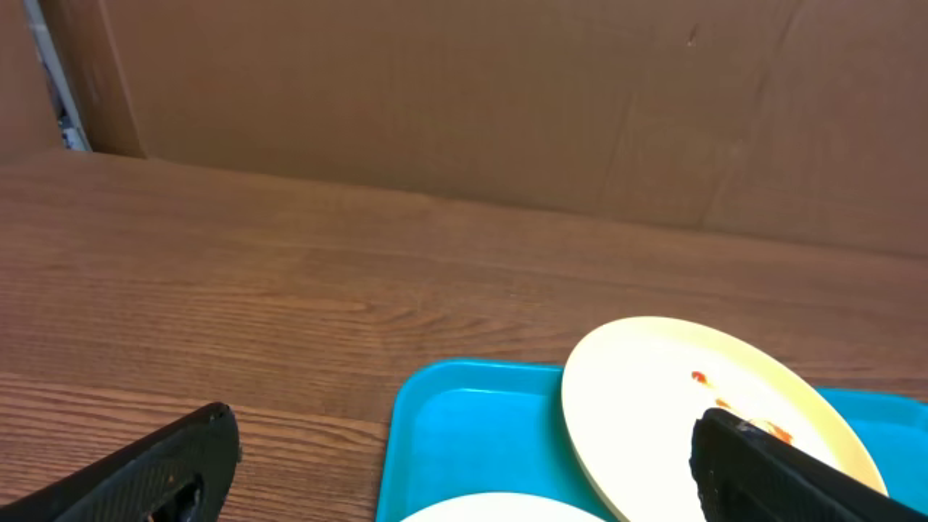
Input: Could you tell me how far to the left or right the yellow plate at (656, 369) is from the fingers? Roughly is fine.
Output: 138mm to the right
Input: How deep is the yellow plate at (656, 369) relative to the fingertips, in the gripper's pointing direction? Roughly is fine.
Output: 201mm
Input: Gripper-to-tray at (479, 432) alignment offset, please. Roughly is fine.
Output: 9mm to the right, 155mm down
Input: From the tips of the fingers, how far forward along the approach axis is the tray at (479, 432)? Roughly is fine.
Output: 148mm
